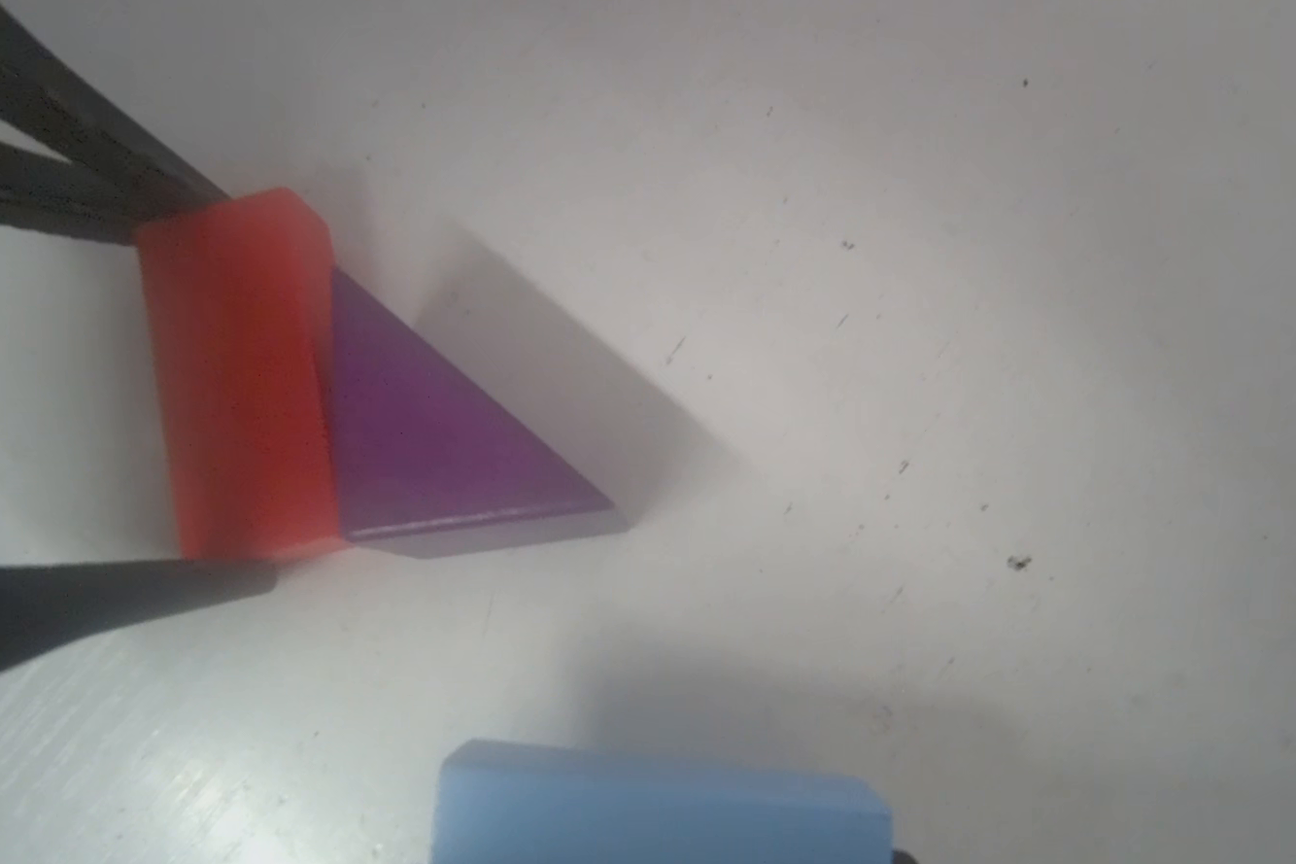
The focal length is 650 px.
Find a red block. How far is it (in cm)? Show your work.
Pixel: (231, 261)
Opposite edges: (227, 201), (279, 558)
Span in the image = sqrt((279 - 227)^2 + (558 - 201)^2) = 361 px
Real span ≈ 5.9 cm
Depth = focal length * real span / span in the image = 650 * 5.9 / 361 = 10.6 cm
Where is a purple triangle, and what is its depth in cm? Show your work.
Pixel: (445, 476)
Opposite edges: (355, 543), (484, 392)
Span in the image = sqrt((484 - 355)^2 + (543 - 392)^2) = 199 px
Real span ≈ 3.0 cm
Depth = focal length * real span / span in the image = 650 * 3.0 / 199 = 9.8 cm
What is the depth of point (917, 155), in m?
0.127
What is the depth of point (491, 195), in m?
0.131
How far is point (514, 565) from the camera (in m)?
0.121
